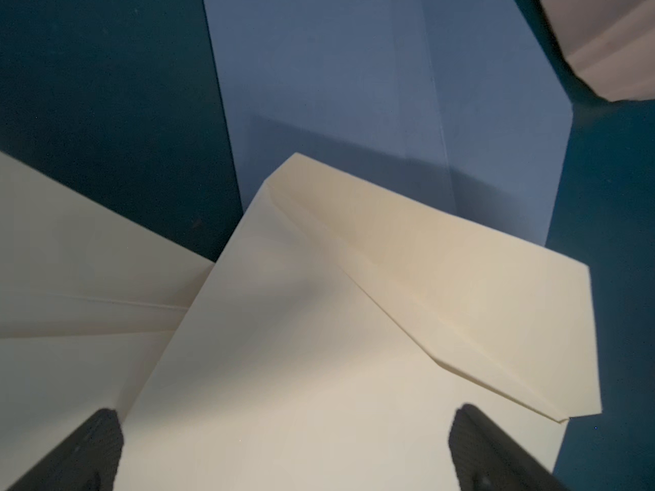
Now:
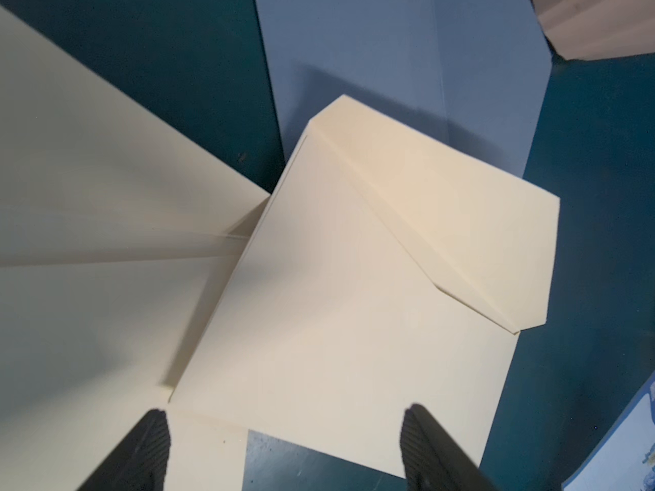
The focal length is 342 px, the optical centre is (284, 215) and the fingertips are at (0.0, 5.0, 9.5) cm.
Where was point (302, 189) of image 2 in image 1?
[253, 255]
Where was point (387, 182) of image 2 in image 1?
[362, 244]
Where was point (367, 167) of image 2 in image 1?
[337, 228]
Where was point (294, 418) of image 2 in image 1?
out of view
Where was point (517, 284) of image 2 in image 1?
[554, 364]
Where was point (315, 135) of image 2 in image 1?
[269, 196]
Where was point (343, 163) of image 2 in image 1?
[306, 223]
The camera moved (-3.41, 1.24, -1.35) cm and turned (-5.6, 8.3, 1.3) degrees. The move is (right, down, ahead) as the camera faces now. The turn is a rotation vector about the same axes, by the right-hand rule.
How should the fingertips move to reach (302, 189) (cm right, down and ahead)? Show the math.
Match in image 1: (253, 255)
Lens distortion: small
Corrected for the turn = (253, 255) rotated by (5.6, -8.3, -1.3) degrees = (203, 223)
Disparity in x = 203 − 302 = -99 px
Pixels from centre = 203 − 284 = -81 px
Depth = (focal length × move right − pixels from centre × move ahead) ÷ disparity = (342 × (-3.41) − (-81) × (-1.35)) ÷ (-99) = (-1166.22 − 109.35) ÷ (-99) = -1275.57 ÷ (-99) = 12.9 cm
Right of the camera = (x − centre x) × depth ÷ focal length = (302 − 284) × 12.9 ÷ 342 = 0.7 cm
Down from the camera = (y − centre y) × depth ÷ focal length = (189 − 215) × 12.9 ÷ 342 = -1.0 cm
From the fingertips = (right, down, depth) − fingertips = (0.7, -1.0, 12.9) − (0.0, 5.0, 9.5) = (0.7, -6.0, 3.4) cm
Would the fingertips close on that exact spot? no
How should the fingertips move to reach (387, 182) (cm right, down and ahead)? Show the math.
Match in image 1: (362, 244)
Lens distortion: small
Corrected for the turn = (362, 244) rotated by (5.6, -8.3, -1.3) degrees = (311, 209)
Disparity in x = 311 − 387 = -76 px
Pixels from centre = 311 − 284 = 27 px
Depth = (focal length × move right − pixels from centre × move ahead) ÷ disparity = (342 × (-3.41) − 27 × (-1.35)) ÷ (-76) = (-1166.22 − (-36.45)) ÷ (-76) = -1129.77 ÷ (-76) = 14.9 cm
Right of the camera = (x − centre x) × depth ÷ focal length = (387 − 284) × 14.9 ÷ 342 = 4.5 cm
Down from the camera = (y − centre y) × depth ÷ focal length = (182 − 215) × 14.9 ÷ 342 = -1.4 cm
From the fingertips = (right, down, depth) − fingertips = (4.5, -1.4, 14.9) − (0.0, 5.0, 9.5) = (4.5, -6.4, 5.4) cm
Would the fingertips close on that exact spot? no
